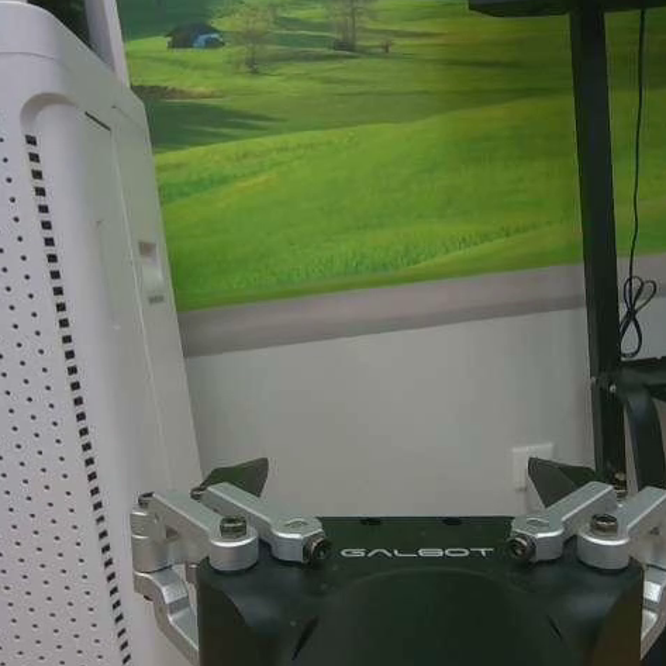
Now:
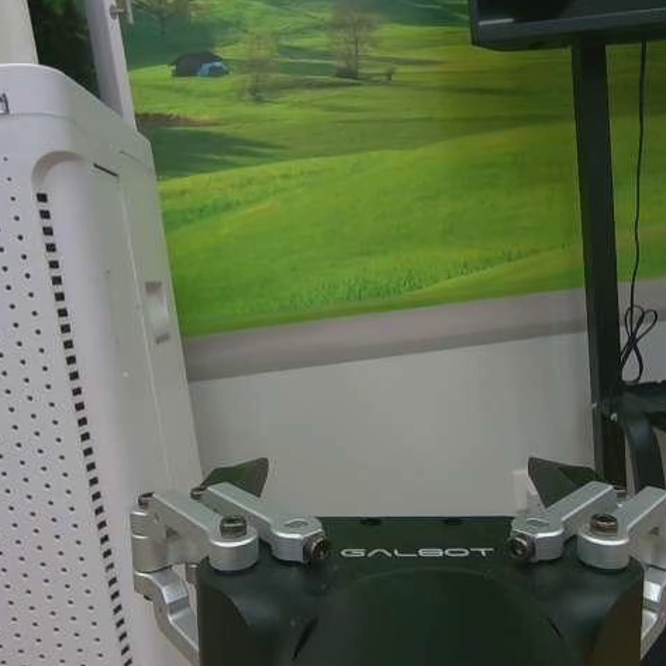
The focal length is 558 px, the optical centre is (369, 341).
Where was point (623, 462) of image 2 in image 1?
[622, 436]
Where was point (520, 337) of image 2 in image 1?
[518, 312]
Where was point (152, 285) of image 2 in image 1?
[146, 245]
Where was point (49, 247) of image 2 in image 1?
[39, 190]
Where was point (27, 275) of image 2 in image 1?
[16, 218]
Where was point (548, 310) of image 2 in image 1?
[546, 285]
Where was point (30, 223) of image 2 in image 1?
[19, 165]
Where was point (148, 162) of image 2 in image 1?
[142, 123]
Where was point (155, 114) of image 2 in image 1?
[151, 87]
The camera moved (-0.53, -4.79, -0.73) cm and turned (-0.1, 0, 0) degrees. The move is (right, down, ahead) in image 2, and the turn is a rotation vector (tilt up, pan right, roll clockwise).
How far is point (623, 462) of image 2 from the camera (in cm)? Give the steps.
Same point in image 1: (622, 436)
Lens distortion: small
Corrected for the turn = (622, 436) rotated by (0.1, 0, 0) degrees = (622, 435)
Parallax in y = 435 - 462 = -27 px
Pixels from centre = 435 - 341 = 94 px
Depth = (focal length * move down - pixels from centre * move ahead) / parallax = (558 * (-4.79) - 94 * (-0.73)) / (-27) = (-2672.82 - (-68.62)) / (-27) = -2604.2 / (-27) = 96.5 cm
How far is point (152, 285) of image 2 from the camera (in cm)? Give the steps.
Same point in image 1: (146, 245)
Lens distortion: small
Corrected for the turn = (146, 245) rotated by (0.1, 0, 0) degrees = (146, 244)
Parallax in y = 244 - 285 = -41 px
Pixels from centre = 244 - 341 = -97 px
Depth = (focal length * move down - pixels from centre * move ahead) / parallax = (558 * (-4.79) - (-97) * (-0.73)) / (-41) = (-2672.82 - 70.81) / (-41) = -2743.63 / (-41) = 66.9 cm
